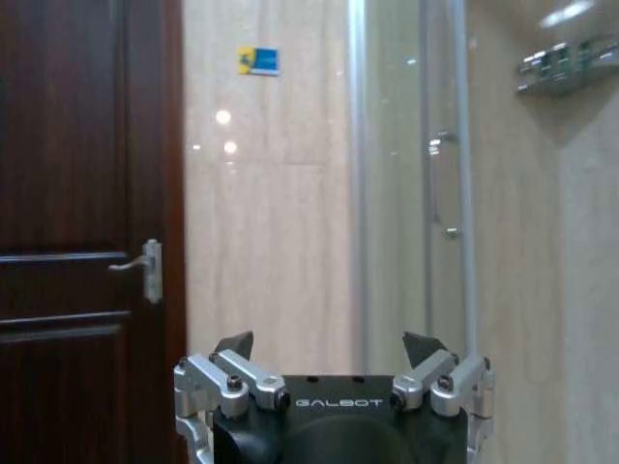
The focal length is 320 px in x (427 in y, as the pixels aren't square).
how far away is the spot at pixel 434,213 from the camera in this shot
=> 0.631 metres
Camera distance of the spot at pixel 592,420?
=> 1.042 metres
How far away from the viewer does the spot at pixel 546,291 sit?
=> 1.181 metres
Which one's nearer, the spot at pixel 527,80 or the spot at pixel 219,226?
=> The spot at pixel 219,226
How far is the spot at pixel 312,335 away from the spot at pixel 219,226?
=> 0.385 metres
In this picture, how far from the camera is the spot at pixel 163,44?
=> 0.918 metres
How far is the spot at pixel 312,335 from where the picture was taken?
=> 0.998 metres
